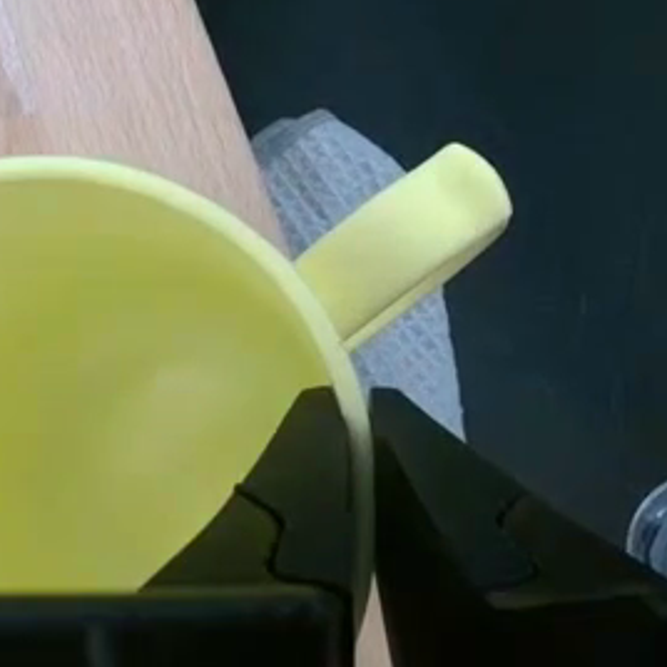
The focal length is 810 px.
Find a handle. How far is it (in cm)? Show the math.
Pixel: (429, 222)
Opposite edges: (374, 196), (439, 284)
Apparent span = √((439 - 374)² + (284 - 196)²) = 109 px
Actual span ≈ 1.6 cm
Depth = focal length × actual span / apparent span = 810 × 1.6 / 109 = 11.9 cm
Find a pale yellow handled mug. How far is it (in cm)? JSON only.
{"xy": [23, 359], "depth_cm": 13.6}
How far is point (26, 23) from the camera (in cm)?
21.8
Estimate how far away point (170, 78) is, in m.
0.212
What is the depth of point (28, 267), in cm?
12.4
